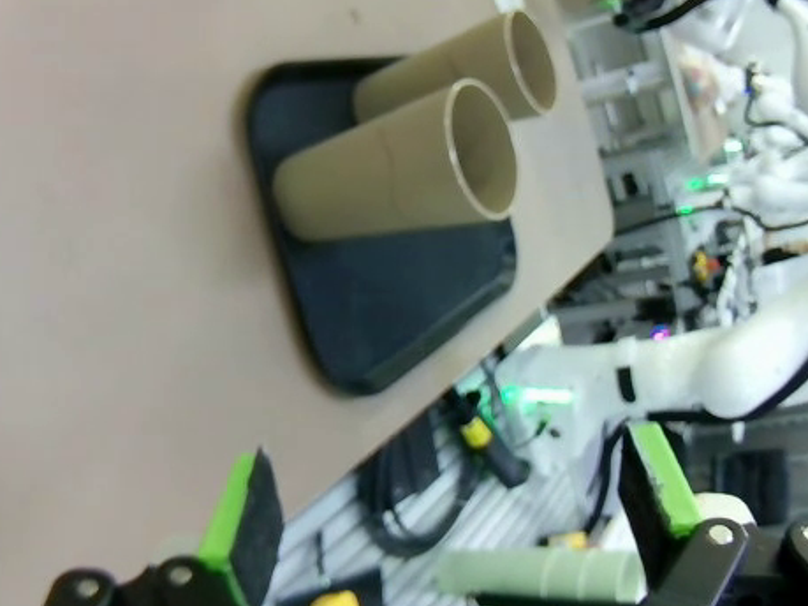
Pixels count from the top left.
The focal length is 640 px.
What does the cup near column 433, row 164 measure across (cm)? 7 cm
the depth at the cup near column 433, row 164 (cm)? 35 cm
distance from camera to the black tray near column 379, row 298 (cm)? 52 cm
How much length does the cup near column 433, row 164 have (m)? 0.17 m
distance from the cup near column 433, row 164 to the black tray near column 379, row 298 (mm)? 196 mm
